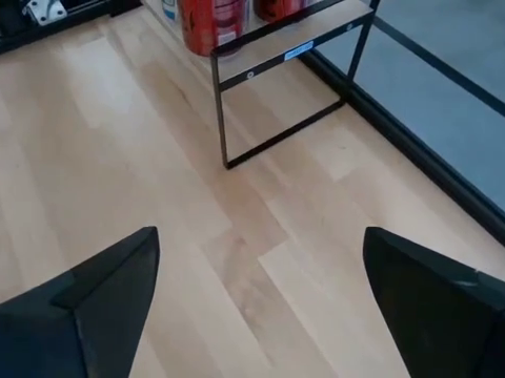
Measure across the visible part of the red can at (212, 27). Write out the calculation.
True size ≈ 5.6 cm
Endpoints: (182, 27), (243, 27)
Apparent size = 243 - 182 = 61 px
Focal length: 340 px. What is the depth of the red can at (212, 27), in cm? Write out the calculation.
Distance from the camera = focal length · true size / apparent size = 340 · 5.6 / 61 = 31.2 cm
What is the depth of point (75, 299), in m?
0.06
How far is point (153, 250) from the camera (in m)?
0.10
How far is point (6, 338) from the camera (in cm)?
4.2
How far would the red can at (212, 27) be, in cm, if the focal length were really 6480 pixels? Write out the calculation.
Distance from the camera = focal length · true size / apparent size = 6480 · 5.6 / 61 = 594.9 cm
